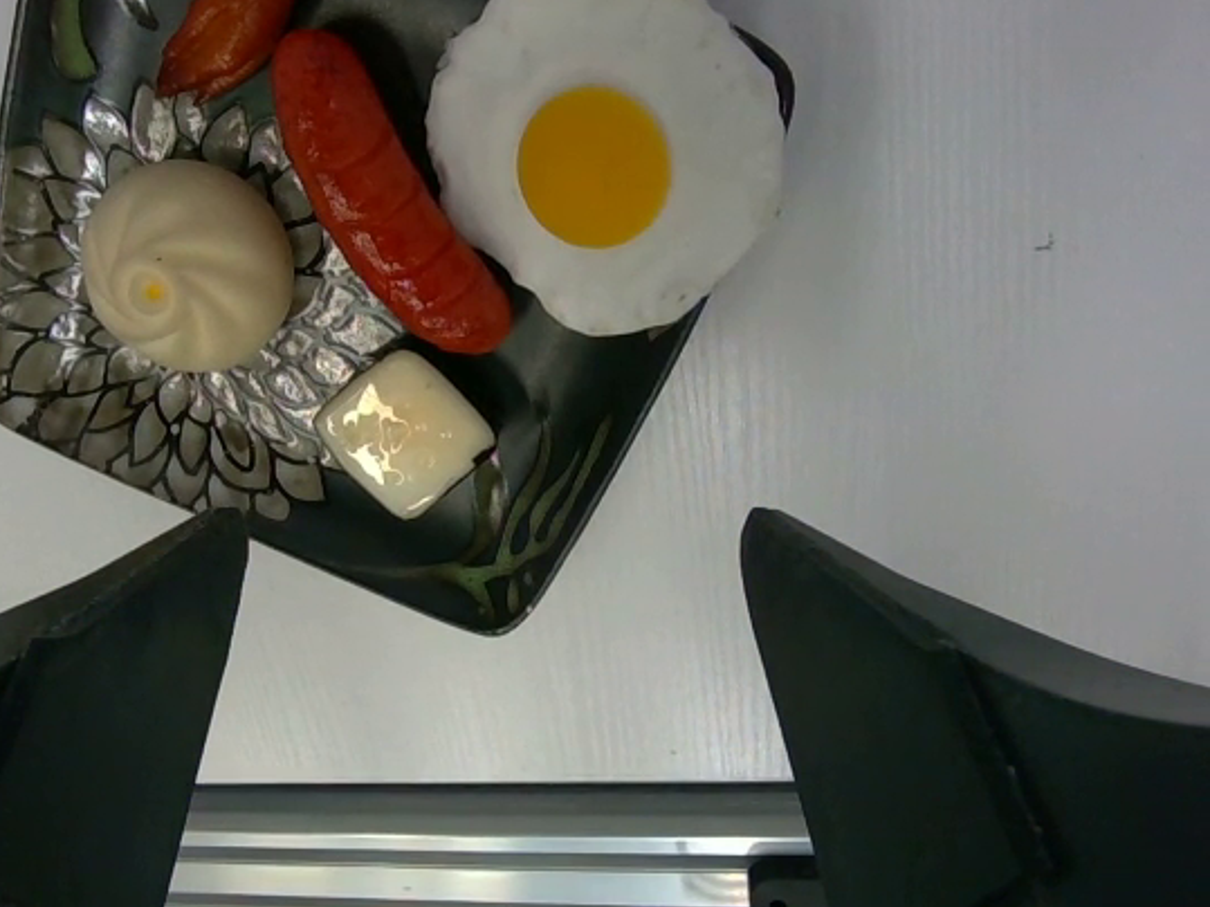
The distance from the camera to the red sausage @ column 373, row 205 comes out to 22.1 cm.
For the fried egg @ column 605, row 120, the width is 8.7 cm.
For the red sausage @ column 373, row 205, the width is 2.7 cm.
